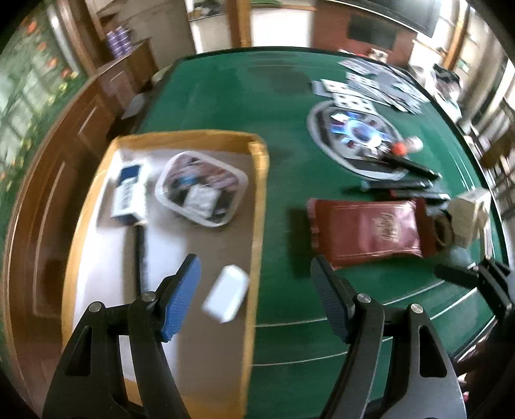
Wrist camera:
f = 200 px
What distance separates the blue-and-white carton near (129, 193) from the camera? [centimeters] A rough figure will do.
20 centimeters
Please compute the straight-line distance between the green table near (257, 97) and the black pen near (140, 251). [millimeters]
327 millimeters
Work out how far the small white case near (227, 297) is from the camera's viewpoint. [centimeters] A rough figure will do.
15 centimeters
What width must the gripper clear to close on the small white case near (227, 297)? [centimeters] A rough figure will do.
3 centimeters
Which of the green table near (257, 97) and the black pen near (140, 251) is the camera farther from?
the green table
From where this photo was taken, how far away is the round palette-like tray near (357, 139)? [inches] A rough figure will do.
11 inches
